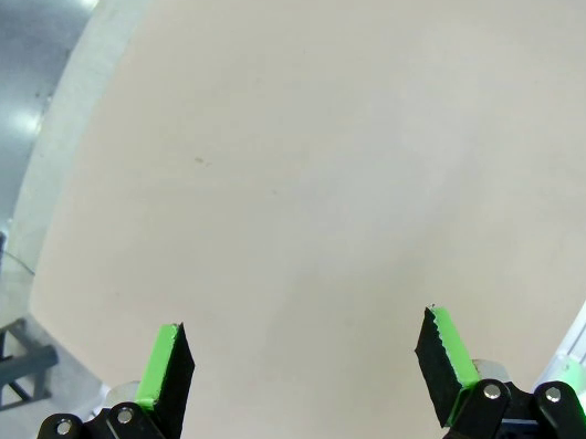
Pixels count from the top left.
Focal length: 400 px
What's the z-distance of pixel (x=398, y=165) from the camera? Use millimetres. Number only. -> 378
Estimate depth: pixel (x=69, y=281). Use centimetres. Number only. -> 47.9
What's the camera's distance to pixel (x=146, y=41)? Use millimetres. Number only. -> 443
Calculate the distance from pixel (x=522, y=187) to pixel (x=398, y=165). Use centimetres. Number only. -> 12.8
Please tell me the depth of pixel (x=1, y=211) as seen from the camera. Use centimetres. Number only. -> 167.9
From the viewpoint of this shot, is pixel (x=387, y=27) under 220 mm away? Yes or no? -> No
